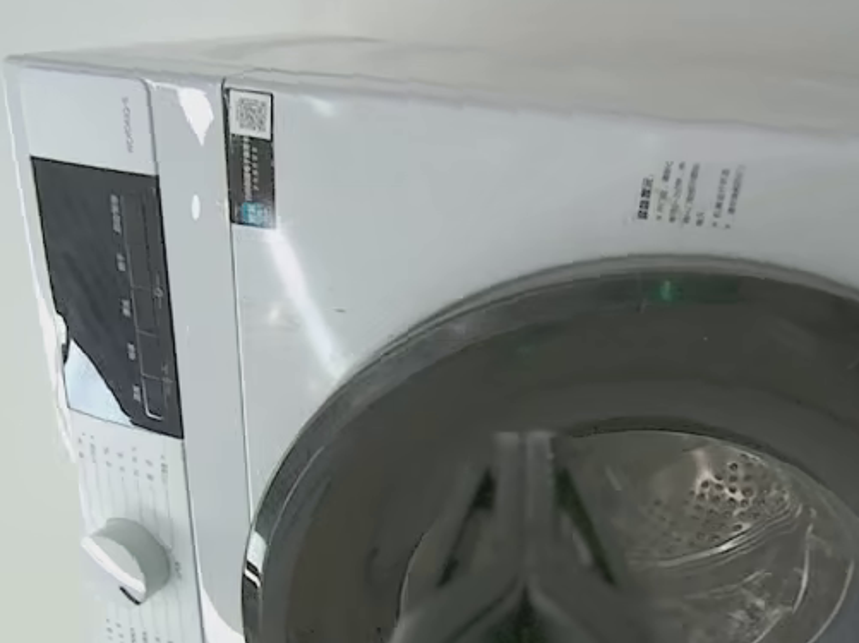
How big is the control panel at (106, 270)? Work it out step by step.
Physical span ≈ 14.8 cm
Edges: (93, 166), (125, 421)
Span in the image = sqrt((125 - 93)^2 + (421 - 166)^2) = 257 px
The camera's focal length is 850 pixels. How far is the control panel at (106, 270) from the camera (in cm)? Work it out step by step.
Depth = focal length * physical span / span in the image = 850 * 14.8 / 257 = 48.9 cm
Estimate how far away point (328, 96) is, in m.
0.41
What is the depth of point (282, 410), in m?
0.48
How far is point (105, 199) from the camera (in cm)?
45.0
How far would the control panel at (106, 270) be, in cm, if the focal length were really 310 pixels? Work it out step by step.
Depth = focal length * physical span / span in the image = 310 * 14.8 / 257 = 17.9 cm
